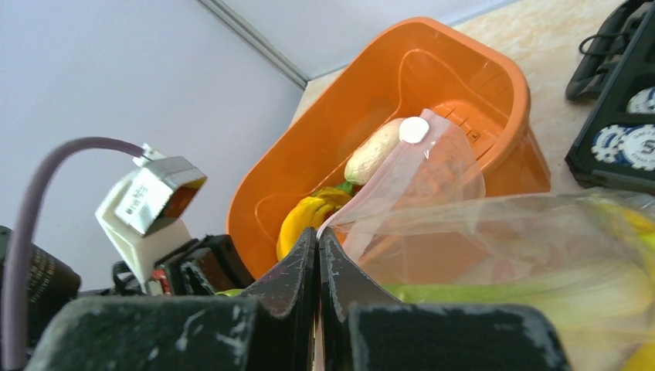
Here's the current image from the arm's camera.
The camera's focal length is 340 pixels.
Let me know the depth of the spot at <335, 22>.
The camera is 74.0 cm from the spot at <335, 22>.
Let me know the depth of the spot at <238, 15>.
The camera is 81.9 cm from the spot at <238, 15>.
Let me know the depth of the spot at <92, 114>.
The camera is 64.8 cm from the spot at <92, 114>.
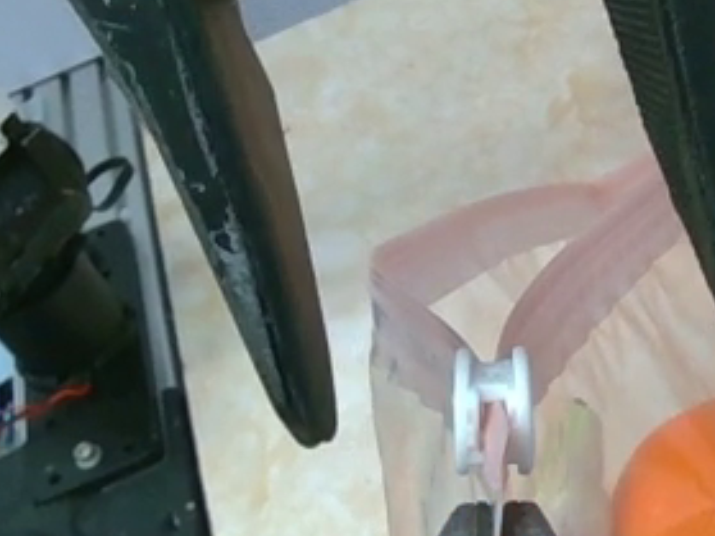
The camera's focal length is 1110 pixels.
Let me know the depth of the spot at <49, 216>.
The camera is 56.3 cm from the spot at <49, 216>.
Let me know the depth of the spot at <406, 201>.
The camera is 65.1 cm from the spot at <406, 201>.
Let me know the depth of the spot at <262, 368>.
The camera is 13.1 cm from the spot at <262, 368>.
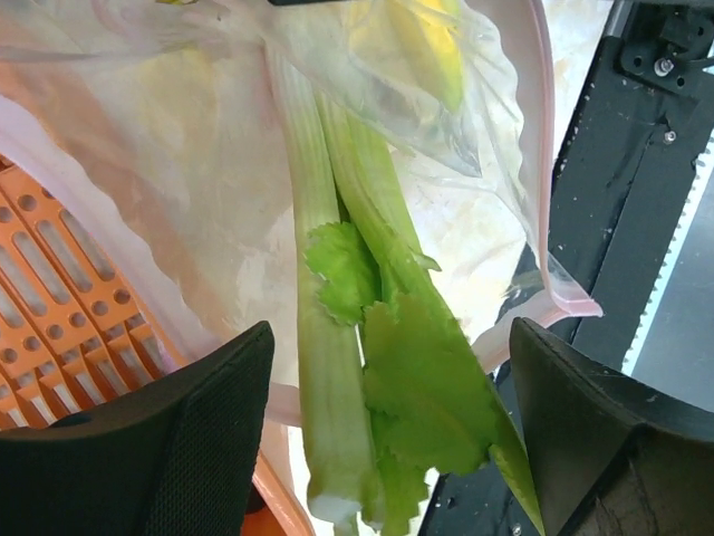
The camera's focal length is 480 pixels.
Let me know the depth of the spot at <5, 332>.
The camera is 32.2 cm from the spot at <5, 332>.
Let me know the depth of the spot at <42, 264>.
The camera is 32.0 cm from the spot at <42, 264>.
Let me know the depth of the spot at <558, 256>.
The camera is 37.2 cm from the spot at <558, 256>.
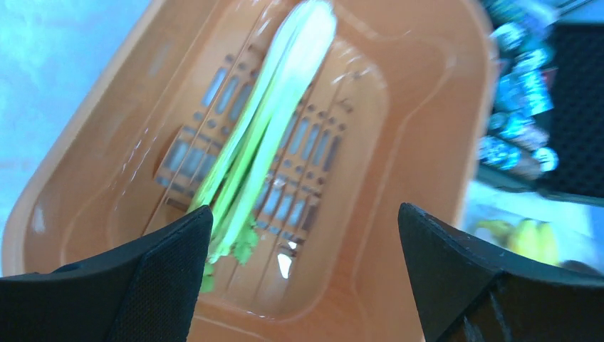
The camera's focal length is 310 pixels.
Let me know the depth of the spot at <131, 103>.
The camera is 30.1 cm from the spot at <131, 103>.
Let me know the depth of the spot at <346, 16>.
The camera is 38.1 cm from the spot at <346, 16>.
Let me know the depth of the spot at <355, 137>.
The camera is 40.4 cm from the spot at <355, 137>.
